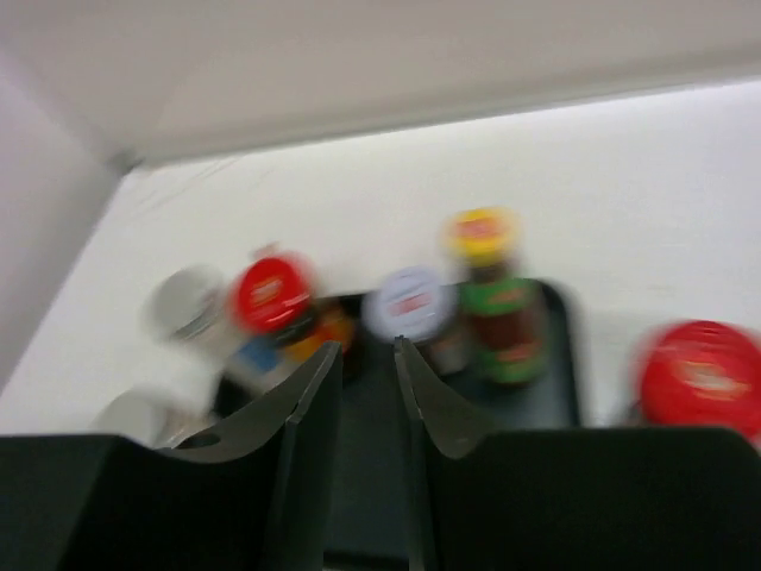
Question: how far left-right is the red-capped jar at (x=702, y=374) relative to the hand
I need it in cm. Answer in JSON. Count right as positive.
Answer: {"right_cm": 16.5}

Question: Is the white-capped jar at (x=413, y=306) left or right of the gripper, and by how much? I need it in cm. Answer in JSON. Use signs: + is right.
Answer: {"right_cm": 2.9}

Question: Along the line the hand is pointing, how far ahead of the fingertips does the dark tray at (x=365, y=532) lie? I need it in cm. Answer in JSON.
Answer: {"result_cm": 1.0}

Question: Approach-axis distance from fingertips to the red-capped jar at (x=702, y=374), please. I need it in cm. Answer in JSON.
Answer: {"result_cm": 3.4}

